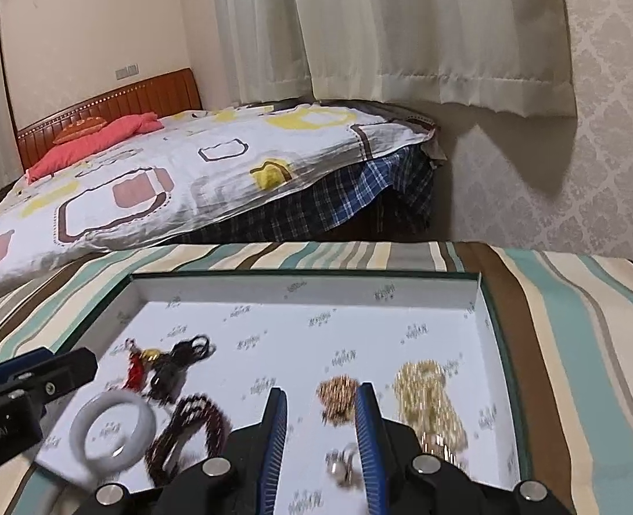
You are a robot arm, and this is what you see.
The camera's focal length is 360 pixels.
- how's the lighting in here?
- fairly soft indoor light, with a shadow on the wall
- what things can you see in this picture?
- there's a shallow tray holding a bangle, a beaded string and other jewelry on a striped cover, with a bed, pillows and curtains behind it and black and blue gripper jaws in front.
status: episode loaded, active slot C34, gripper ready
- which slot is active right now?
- slot C34
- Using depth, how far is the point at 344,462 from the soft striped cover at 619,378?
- 21.4 cm
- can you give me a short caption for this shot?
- a robot gripper reaches over a tray of jewelry in a bedroom.
